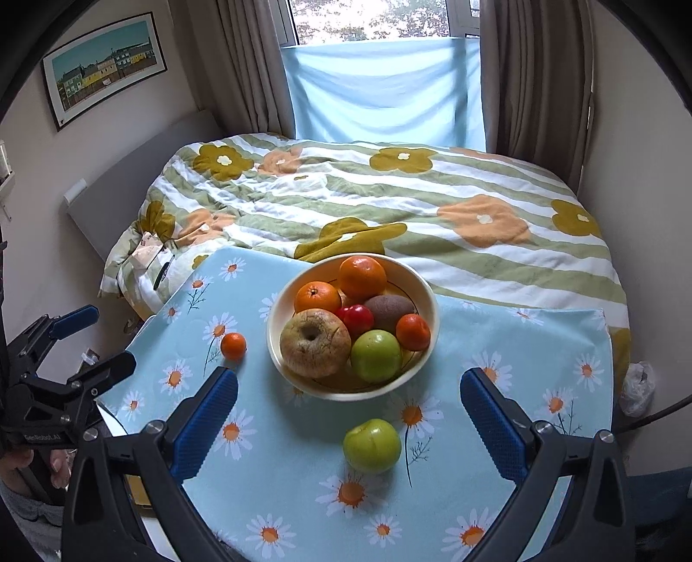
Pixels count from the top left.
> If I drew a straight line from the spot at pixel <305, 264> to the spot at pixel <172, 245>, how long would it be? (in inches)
31 inches
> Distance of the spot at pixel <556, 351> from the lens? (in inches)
10 inches
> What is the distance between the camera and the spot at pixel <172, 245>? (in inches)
35 inches
